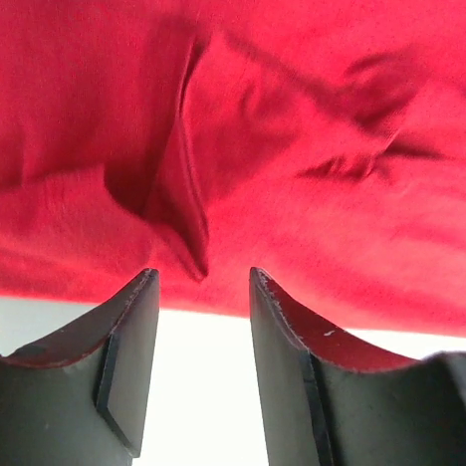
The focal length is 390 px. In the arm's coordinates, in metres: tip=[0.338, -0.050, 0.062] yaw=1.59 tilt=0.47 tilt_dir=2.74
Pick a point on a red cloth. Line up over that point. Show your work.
Red cloth: pixel (77, 137)
Going straight down, the gripper lands at: (187, 235)
Offset right in the picture: about -0.043 m
Offset up in the picture: about 0.048 m
Picture right, in the arm's axes = (cos(yaw), sin(yaw)) = (cos(1.59), sin(1.59)) = (-0.019, 1.000)
Picture up, in the arm's axes = (-sin(yaw), cos(yaw)) = (-1.000, -0.019)
Move = offset right * picture right + offset up * picture up = -0.043 * (-0.019, 1.000) + 0.048 * (-1.000, -0.019) = (-0.047, -0.044) m
Goal = tip + move = (0.338, -0.050) + (-0.047, -0.044) = (0.291, -0.094) m
Distance to move = sqrt((-0.047)^2 + (-0.044)^2) = 0.064 m
Lined up to begin with (within 0.02 m)? 0.064 >= 0.02, so no
